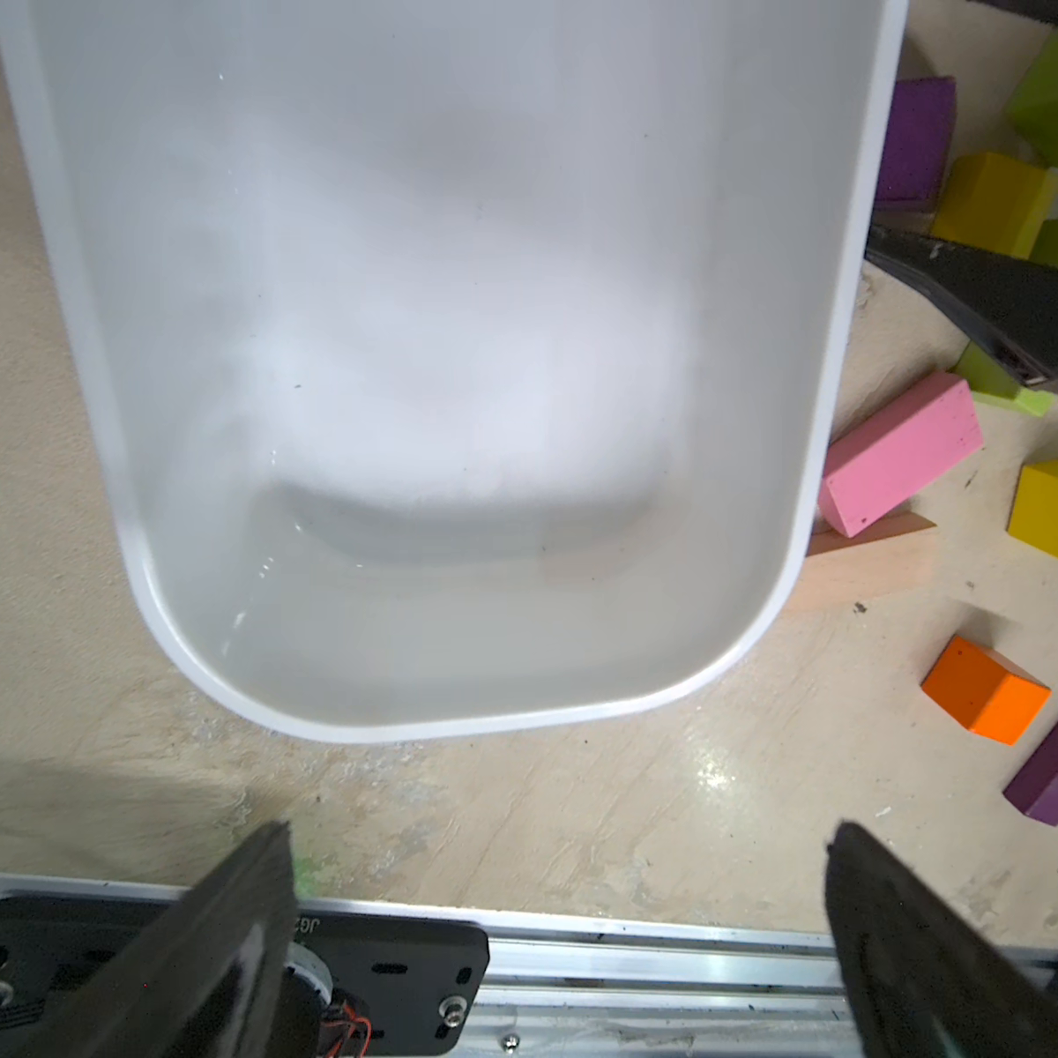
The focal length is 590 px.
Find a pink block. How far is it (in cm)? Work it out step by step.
Pixel: (918, 435)
Edges: (872, 416), (922, 487)
Size in pixels = sqrt((922 - 872)**2 + (487 - 416)**2) = 87 px
Actual size ~ 3.2 cm
Distance from the camera = focal length * actual size / size in pixels = 590 * 3.2 / 87 = 21.7 cm
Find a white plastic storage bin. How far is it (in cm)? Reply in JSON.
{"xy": [459, 255], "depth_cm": 17.5}
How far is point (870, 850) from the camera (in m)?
0.083
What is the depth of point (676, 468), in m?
0.212
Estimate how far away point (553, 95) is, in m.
0.165
